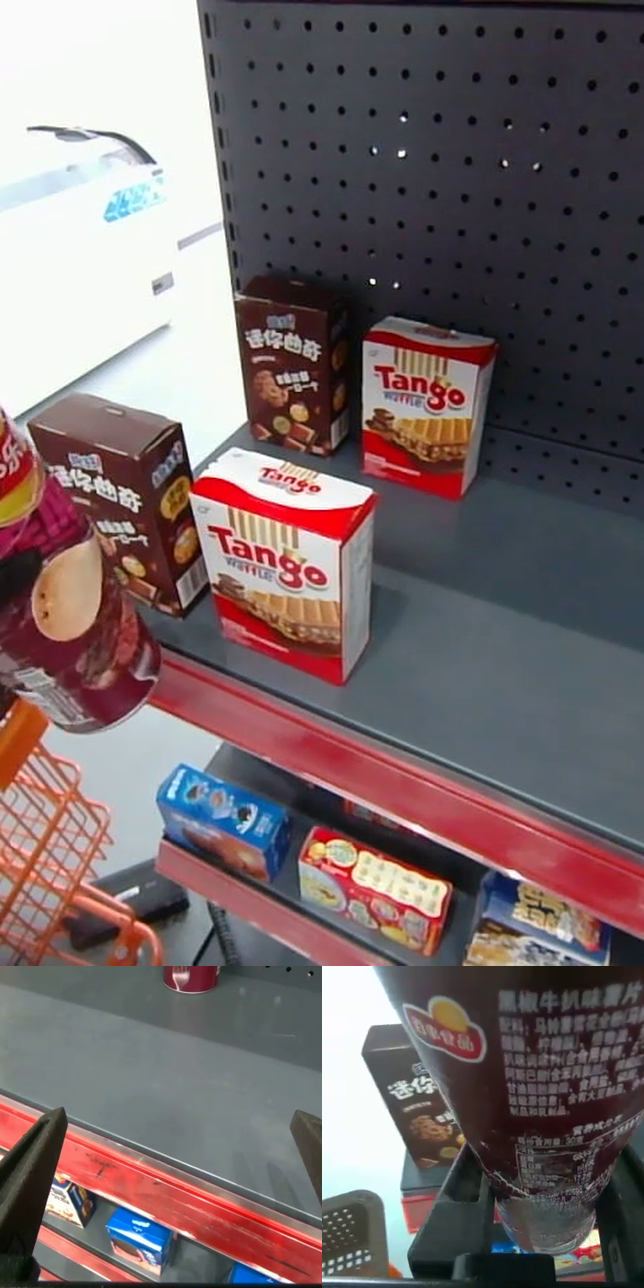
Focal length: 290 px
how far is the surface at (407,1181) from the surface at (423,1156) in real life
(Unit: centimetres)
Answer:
roughly 3.0 cm
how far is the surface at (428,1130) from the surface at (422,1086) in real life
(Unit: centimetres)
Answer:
roughly 5.1 cm
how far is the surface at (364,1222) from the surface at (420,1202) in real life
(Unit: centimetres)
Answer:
roughly 12.0 cm
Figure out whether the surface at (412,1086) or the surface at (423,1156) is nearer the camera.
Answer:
The nearer one is the surface at (412,1086).
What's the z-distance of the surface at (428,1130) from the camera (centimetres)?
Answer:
About 27.7 cm.
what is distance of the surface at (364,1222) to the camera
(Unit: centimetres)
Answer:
Maybe 36.9 cm.
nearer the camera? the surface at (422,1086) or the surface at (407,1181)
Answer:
The closer one is the surface at (422,1086).
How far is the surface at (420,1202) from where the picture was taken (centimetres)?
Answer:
It's 29.2 cm away.
